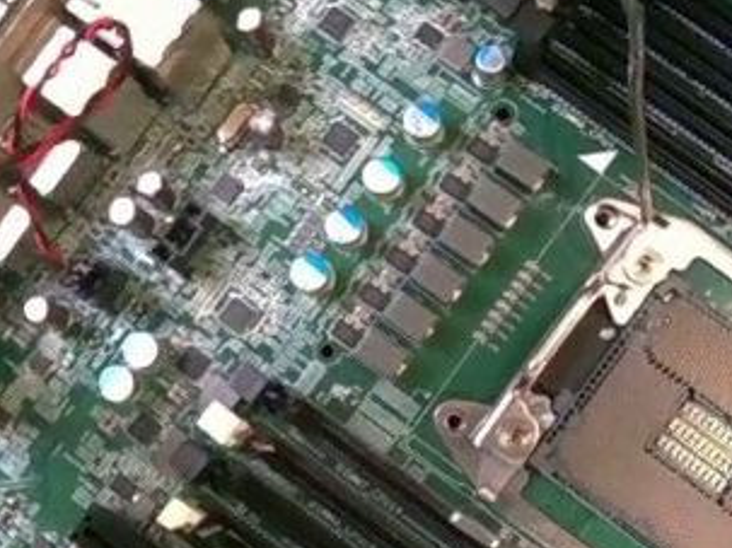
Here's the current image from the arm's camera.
Work out how far the green motherboard at column 339, row 290 is from the camera's viewpoint. Tell me briefly.
Answer: 218mm.
For this image, is point column 448, row 83 less than 100mm away from the camera? Yes or no?
Answer: No
Can you tell how far point column 276, row 544 is from the camera? Tell me briefly.
Answer: 209mm from the camera.
What is the depth value of point column 317, row 80? Answer in a sentence.
Answer: That's 226mm.
Quick check: how far is the green motherboard at column 339, row 290 from point column 317, row 80? Answer in a sentence.
Answer: I'd say 49mm.
Between point column 6, row 450 and point column 448, row 83, how far is it? Answer in a sentence.
Answer: I'd say 133mm.
Next, the distance between point column 718, row 8 and point column 32, row 8. Tell me briefly.
Answer: About 146mm apart.
distance from camera to point column 438, row 522? Answer in a sentence.
Answer: The camera is 203mm from point column 438, row 522.
